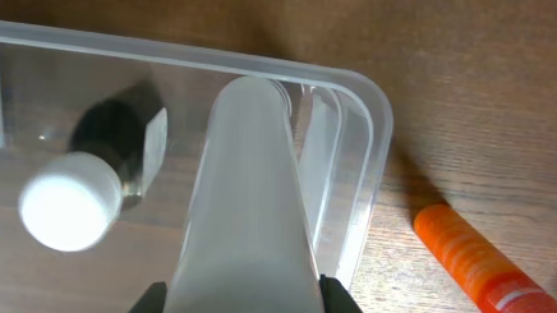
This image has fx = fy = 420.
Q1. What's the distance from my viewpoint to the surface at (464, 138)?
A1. Approx. 0.266 metres.

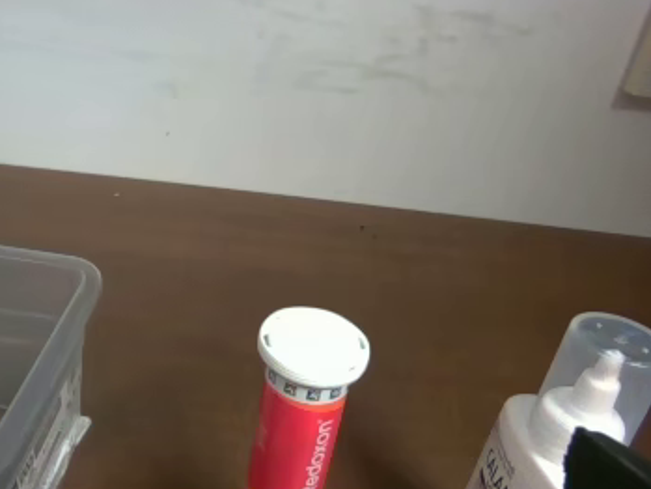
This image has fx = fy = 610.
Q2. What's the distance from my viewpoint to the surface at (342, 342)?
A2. Approx. 0.188 metres.

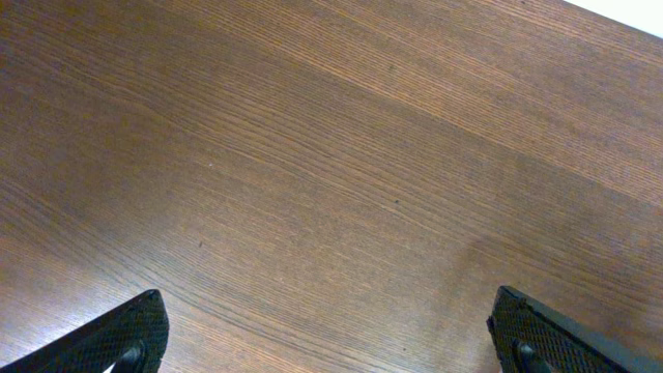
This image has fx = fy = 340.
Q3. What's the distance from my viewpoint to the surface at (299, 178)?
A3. Approx. 0.337 metres.

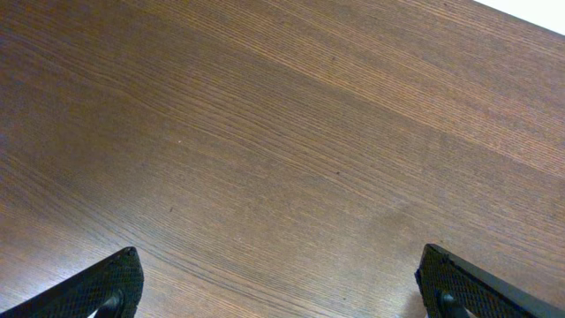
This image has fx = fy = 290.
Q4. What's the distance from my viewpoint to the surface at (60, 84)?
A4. Approx. 0.344 metres.

